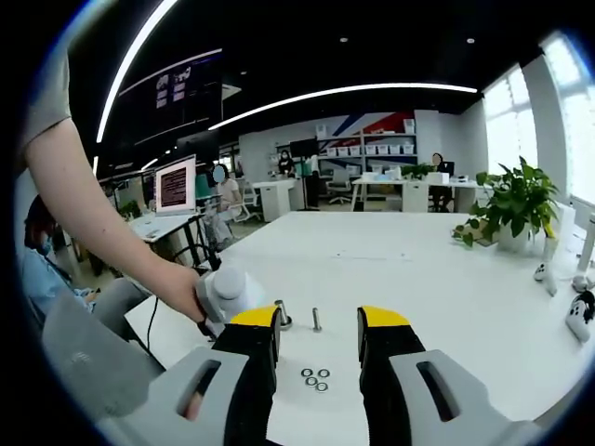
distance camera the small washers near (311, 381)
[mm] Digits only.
235

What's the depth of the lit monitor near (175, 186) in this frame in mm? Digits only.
726

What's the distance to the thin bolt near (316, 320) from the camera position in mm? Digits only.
342

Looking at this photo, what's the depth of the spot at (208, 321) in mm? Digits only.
208

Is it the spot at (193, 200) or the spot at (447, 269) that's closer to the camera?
spot at (447, 269)

